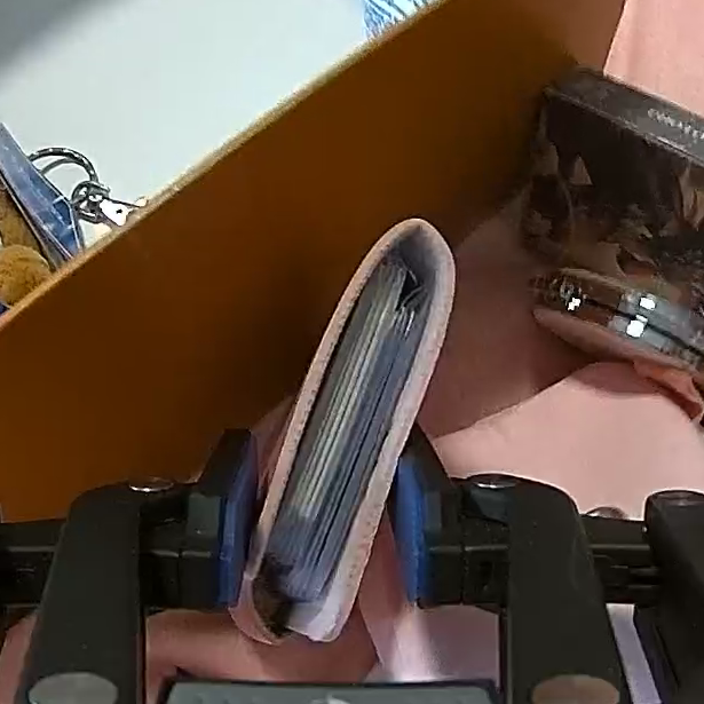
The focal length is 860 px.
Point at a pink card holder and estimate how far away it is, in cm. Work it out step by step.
Position in the image: (358, 419)
Endpoints: (278, 637), (420, 221)
Size in pixels = √((420 - 278)² + (637 - 221)²) = 440 px
True size ≈ 7.7 cm
Depth = focal length · true size / size in pixels = 860 · 7.7 / 440 = 15.1 cm
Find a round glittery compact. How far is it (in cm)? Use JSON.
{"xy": [622, 316], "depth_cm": 20.1}
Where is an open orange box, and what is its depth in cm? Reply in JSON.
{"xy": [278, 213], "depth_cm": 16.9}
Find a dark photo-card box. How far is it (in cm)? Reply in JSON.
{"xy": [656, 190], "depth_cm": 19.4}
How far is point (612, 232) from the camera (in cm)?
20.9
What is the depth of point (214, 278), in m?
0.168
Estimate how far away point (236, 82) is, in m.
0.307
